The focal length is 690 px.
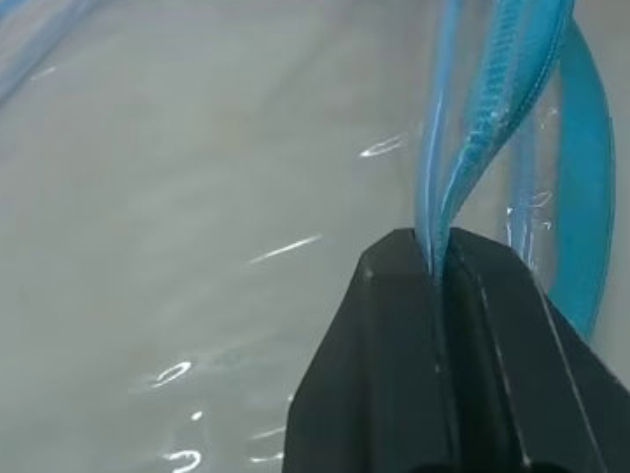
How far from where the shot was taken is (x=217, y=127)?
220 mm

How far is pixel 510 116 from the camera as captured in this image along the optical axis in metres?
0.09

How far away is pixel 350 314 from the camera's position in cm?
7.4

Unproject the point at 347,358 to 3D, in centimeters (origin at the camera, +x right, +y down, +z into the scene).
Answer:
(0.3, 1.2, 6.9)

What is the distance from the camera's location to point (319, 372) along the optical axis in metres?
0.07

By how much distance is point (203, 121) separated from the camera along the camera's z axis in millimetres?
223

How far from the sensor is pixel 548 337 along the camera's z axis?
6.7cm

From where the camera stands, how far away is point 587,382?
63 mm

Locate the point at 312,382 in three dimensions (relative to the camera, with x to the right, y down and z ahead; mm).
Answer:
(0, 14, 69)

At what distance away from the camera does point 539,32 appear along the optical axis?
0.333ft

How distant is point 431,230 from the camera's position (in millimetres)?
85
